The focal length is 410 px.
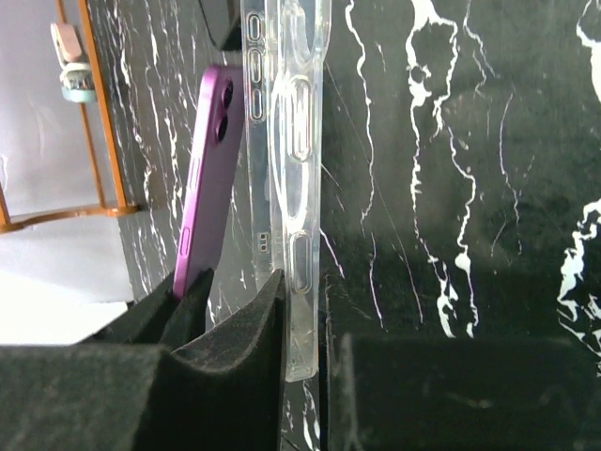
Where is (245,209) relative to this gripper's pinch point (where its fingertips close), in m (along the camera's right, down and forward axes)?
(-0.042, -0.031, 0.160)

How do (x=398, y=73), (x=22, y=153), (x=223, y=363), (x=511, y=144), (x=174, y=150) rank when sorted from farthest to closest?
(x=22, y=153)
(x=174, y=150)
(x=398, y=73)
(x=511, y=144)
(x=223, y=363)

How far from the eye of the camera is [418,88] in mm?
159

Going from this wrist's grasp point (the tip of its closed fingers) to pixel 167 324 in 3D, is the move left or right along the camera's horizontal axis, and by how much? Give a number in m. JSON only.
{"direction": "left", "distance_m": 0.075}

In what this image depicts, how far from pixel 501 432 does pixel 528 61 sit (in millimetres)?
128

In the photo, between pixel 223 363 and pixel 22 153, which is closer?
pixel 223 363

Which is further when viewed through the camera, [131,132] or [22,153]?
[22,153]

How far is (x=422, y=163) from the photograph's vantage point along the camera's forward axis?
16.4cm

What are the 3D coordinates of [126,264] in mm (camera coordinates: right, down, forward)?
(-323, 73, 778)

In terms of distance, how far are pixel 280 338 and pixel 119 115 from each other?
1.822ft

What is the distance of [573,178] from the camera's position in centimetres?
11.8

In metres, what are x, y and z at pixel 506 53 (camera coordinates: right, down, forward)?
(0.067, -0.056, 0.128)

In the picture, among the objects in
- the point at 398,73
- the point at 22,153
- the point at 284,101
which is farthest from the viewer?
the point at 22,153

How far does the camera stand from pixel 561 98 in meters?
0.117

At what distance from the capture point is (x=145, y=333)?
21.4cm

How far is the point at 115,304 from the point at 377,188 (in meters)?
0.723

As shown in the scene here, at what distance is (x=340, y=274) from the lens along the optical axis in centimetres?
22.6

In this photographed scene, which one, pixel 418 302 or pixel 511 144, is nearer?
pixel 511 144

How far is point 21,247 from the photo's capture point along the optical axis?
2.276 feet

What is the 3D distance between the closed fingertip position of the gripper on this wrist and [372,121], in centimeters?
8.0

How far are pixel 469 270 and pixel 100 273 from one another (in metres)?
0.747

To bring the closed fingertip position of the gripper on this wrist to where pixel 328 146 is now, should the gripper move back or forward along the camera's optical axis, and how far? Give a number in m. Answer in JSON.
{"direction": "forward", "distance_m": 0.064}

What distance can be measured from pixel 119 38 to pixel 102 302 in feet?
1.566

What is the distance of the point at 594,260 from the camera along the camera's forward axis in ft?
0.385

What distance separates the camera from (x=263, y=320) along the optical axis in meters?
0.093

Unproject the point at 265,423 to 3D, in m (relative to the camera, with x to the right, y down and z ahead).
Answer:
(-0.007, 0.040, 0.083)

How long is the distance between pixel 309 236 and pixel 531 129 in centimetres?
8.0
